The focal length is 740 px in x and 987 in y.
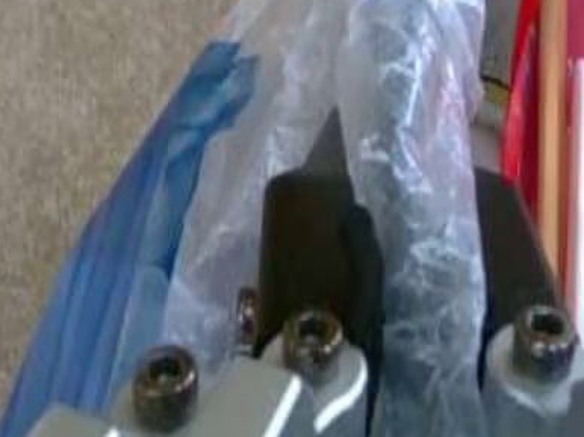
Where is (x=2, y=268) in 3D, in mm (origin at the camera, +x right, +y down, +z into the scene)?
(-164, 21, 423)

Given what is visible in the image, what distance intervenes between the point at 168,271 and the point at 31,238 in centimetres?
32.2

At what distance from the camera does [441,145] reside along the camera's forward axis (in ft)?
0.380

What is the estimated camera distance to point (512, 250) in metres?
0.112

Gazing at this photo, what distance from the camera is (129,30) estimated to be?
20.96 inches

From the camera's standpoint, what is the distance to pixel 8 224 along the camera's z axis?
1.427ft

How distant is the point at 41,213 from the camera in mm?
449

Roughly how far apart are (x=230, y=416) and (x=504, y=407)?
0.036 metres

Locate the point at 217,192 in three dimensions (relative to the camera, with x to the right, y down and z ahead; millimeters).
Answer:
(-15, -4, 146)

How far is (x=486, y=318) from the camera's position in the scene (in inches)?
4.07

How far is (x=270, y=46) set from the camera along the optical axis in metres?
0.156

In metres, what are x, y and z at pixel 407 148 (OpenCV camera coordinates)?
(0.018, -0.008, 0.114)

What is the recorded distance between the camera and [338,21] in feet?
0.448

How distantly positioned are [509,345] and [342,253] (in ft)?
0.085

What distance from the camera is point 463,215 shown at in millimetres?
110

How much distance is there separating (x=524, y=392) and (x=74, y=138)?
0.426 meters

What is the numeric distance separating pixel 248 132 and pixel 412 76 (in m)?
0.040
